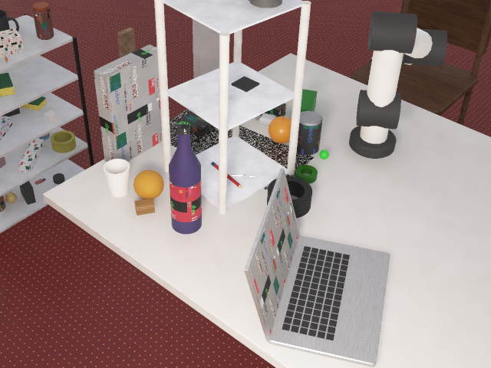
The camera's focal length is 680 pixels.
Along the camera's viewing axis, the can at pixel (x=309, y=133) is 6.2 ft out.
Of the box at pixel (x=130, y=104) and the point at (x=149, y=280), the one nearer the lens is the box at pixel (x=130, y=104).
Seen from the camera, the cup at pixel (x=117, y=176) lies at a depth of 5.7 ft.
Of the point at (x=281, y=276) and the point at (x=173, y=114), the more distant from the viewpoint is the point at (x=173, y=114).
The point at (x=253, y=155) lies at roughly 6.3 ft from the camera.
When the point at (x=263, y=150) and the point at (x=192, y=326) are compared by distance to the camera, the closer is the point at (x=263, y=150).
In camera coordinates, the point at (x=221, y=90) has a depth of 4.9 ft.
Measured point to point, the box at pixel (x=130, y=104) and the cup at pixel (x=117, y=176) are 0.7 ft apart.
